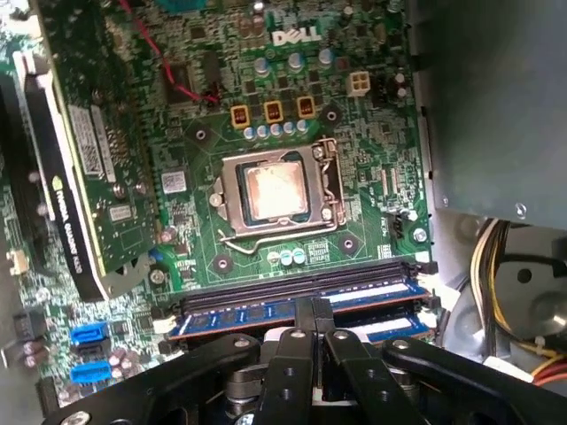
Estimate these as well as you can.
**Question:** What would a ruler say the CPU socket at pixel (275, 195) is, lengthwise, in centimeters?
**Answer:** about 7.2 cm

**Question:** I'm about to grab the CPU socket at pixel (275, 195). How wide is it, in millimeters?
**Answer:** about 51 mm

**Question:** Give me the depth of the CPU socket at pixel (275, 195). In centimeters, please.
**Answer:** about 19.8 cm

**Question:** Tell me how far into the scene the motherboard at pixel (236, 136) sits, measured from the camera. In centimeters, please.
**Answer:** about 19.8 cm

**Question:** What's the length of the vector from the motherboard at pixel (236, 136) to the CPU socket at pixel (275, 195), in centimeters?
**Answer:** about 3.9 cm

